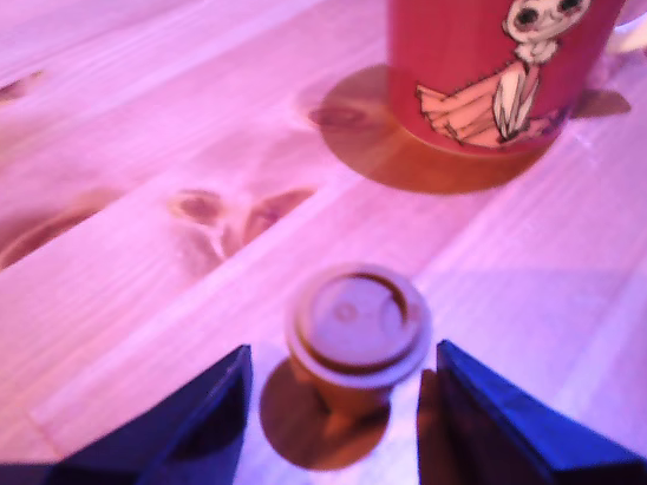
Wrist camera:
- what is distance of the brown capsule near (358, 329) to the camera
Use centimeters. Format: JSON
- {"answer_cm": 10.9}
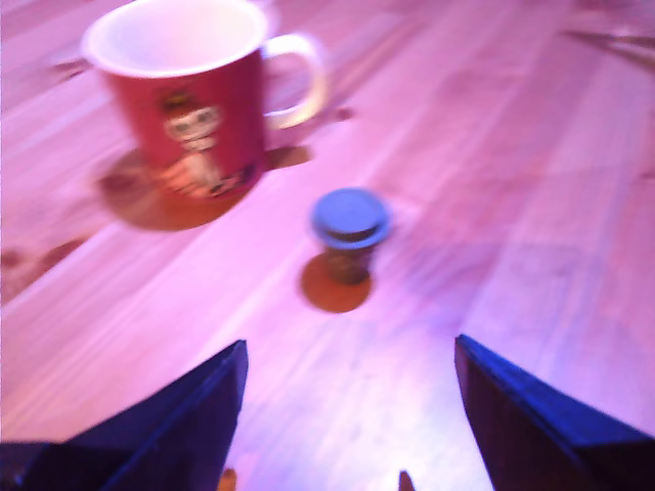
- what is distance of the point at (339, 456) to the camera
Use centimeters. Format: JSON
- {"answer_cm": 17.5}
